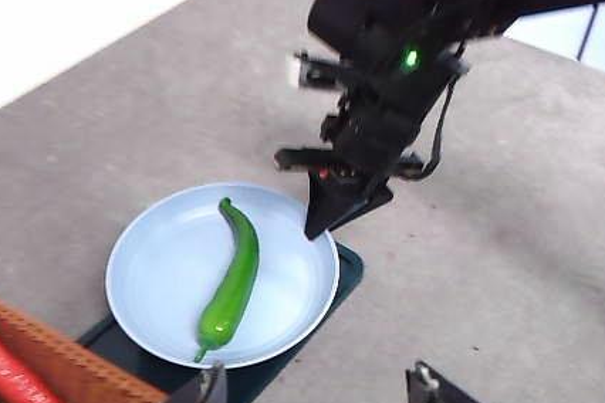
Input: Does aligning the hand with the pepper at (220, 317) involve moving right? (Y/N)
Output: N
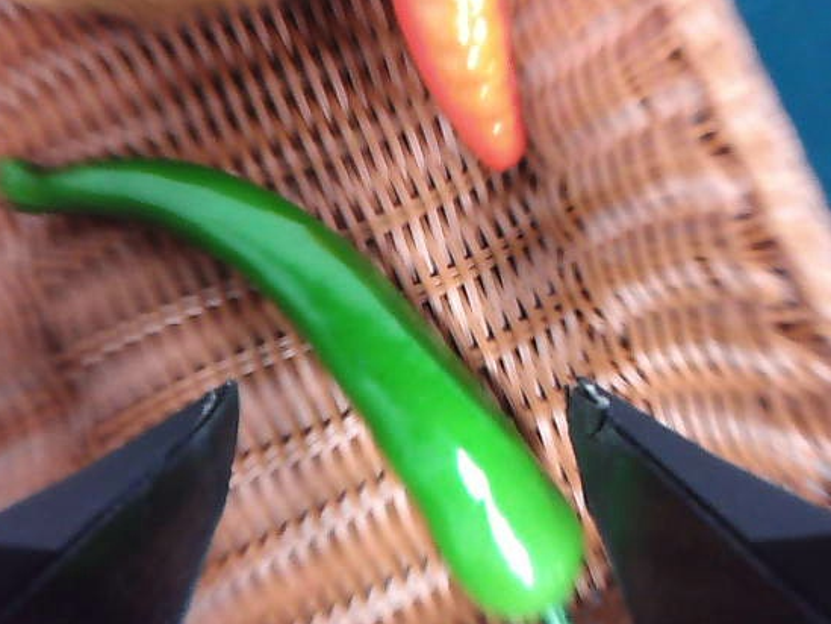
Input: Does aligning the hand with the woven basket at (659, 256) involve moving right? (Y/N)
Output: Y
